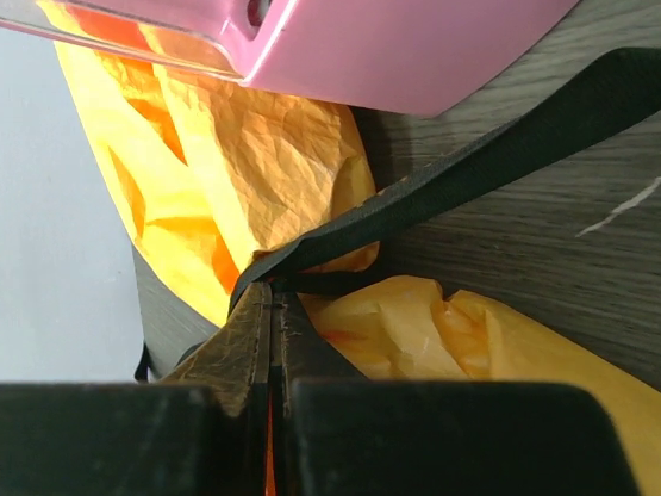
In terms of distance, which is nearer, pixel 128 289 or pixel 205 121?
pixel 205 121

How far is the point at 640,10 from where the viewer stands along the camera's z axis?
11.2 cm

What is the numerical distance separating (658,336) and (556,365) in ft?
0.071

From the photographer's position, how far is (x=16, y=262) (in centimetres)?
48.7

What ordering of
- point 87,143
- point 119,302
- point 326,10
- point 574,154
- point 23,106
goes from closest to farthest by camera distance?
1. point 326,10
2. point 574,154
3. point 23,106
4. point 87,143
5. point 119,302

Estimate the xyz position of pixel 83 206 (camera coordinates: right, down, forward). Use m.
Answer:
(-0.260, -0.043, 0.519)

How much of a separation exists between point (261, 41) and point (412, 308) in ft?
0.291

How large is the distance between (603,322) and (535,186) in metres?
0.037

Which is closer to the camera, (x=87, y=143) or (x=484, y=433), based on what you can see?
(x=484, y=433)

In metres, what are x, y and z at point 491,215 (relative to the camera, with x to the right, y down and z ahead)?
(0.045, -0.009, 0.150)

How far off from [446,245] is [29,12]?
0.127 meters

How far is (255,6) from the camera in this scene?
11.0 cm

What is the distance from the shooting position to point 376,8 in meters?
0.104

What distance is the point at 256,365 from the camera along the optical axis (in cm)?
8.8

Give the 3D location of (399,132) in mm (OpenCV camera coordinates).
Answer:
(22, -38, 173)

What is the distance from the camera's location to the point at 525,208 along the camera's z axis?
0.462 feet

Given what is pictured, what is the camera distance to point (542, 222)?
0.453 ft

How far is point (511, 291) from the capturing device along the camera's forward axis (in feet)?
0.489

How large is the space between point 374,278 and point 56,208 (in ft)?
1.426

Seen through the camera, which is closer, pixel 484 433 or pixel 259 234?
pixel 484 433

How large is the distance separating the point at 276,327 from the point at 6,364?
1.667 ft

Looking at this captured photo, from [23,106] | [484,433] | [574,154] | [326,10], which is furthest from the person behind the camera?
[23,106]

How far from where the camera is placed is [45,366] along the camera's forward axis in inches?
20.37
